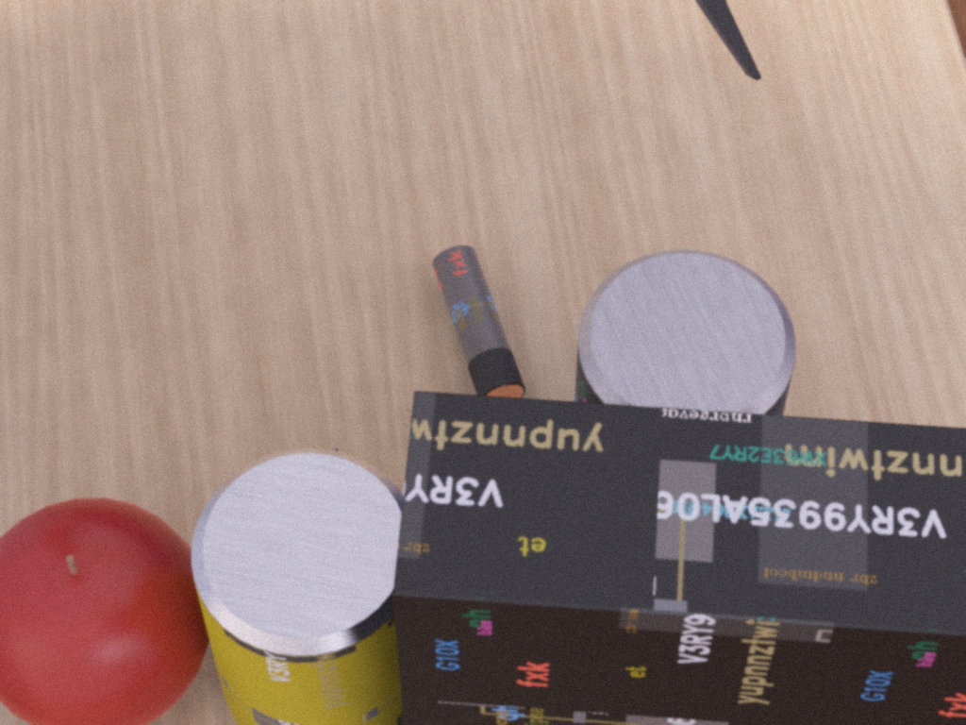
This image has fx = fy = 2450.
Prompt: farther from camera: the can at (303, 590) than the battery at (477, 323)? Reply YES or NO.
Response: NO

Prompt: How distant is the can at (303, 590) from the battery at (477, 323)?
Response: About 0.186 m

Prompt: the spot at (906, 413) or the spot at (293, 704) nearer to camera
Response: The spot at (293, 704)

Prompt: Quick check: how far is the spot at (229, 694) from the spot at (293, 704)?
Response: About 0.041 m

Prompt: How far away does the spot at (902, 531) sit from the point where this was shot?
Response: About 0.678 m

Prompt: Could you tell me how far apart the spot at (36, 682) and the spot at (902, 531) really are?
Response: About 0.307 m

